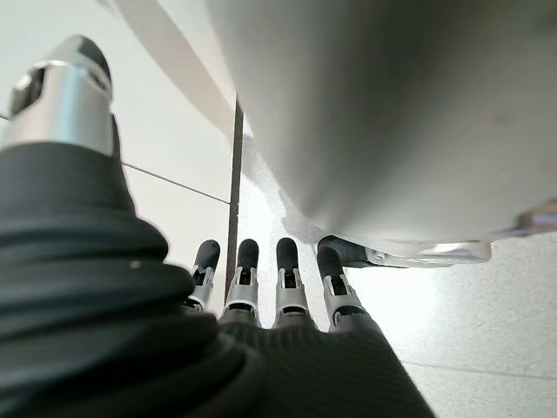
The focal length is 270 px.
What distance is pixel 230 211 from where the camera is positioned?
1.881ft

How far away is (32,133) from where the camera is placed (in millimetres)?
62

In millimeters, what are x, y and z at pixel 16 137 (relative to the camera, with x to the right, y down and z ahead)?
(-53, -12, 62)

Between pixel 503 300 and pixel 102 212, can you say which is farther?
pixel 503 300

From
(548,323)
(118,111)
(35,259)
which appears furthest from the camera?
(548,323)

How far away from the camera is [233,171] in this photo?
0.602 metres

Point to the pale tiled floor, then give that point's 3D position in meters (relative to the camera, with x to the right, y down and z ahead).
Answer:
(173, 130), at (-0.132, -0.097, 0.422)

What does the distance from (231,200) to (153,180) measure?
0.224 metres

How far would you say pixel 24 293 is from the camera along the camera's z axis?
4.5 centimetres

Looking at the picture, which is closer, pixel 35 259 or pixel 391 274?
pixel 35 259

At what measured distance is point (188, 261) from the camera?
43.5 centimetres

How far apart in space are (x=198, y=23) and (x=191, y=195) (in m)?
0.319

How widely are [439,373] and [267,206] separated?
417mm

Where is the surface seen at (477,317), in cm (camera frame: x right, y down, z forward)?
(37.7, 21.5, 48.6)

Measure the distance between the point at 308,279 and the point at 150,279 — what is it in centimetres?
53.7

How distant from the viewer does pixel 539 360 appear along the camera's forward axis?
1.484 ft

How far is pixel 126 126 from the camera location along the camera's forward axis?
1.118 ft

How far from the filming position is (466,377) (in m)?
0.463
